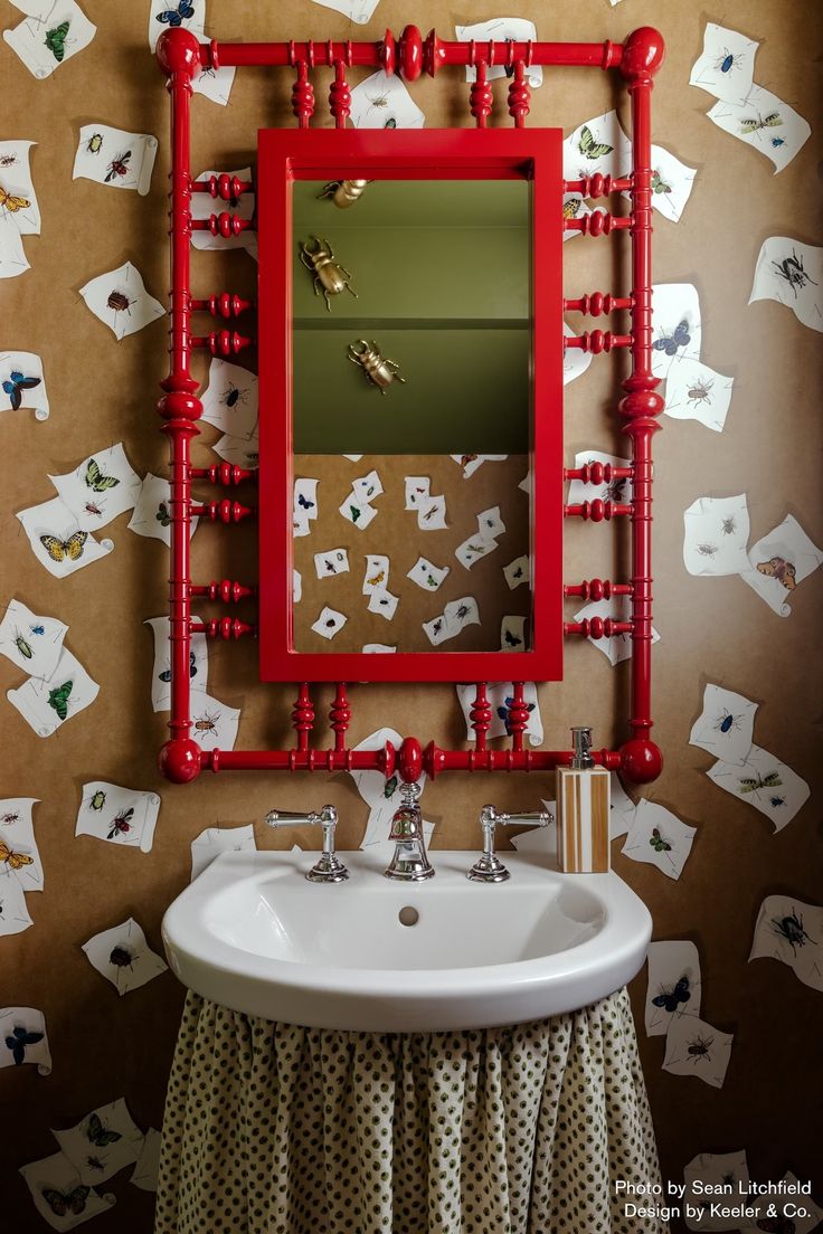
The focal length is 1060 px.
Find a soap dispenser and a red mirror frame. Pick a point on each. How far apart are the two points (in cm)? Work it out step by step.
Soap dispenser: at (583, 810), depth ≈ 131.1 cm
Red mirror frame: at (278, 383), depth ≈ 139.5 cm
Difference in the image plane ≈ 67.1 cm
Depth difference = 139.5 - 131.1 = 8.4 cm
Total distance = √(difference in the image plane² + depth difference²) = √(67.1² + 8.4²) = 67.6 cm
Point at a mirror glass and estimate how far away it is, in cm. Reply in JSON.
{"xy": [409, 416], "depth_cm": 140.9}
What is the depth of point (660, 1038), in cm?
141.7
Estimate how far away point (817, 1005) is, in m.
1.42
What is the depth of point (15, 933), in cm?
142.9
